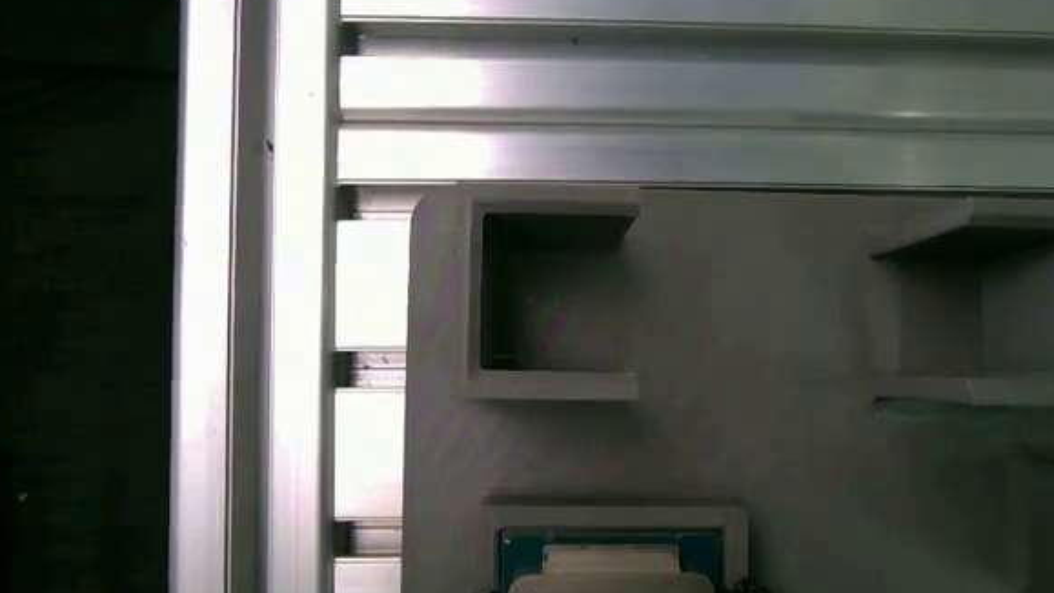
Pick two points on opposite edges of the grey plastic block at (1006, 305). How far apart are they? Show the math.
Actual size: about 3.8 cm
Edges: (1006, 201), (1006, 404)
Size in the image = 404 - 201 = 203 px
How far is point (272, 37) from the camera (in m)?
0.175
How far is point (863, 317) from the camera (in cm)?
17.0
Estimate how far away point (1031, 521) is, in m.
0.165
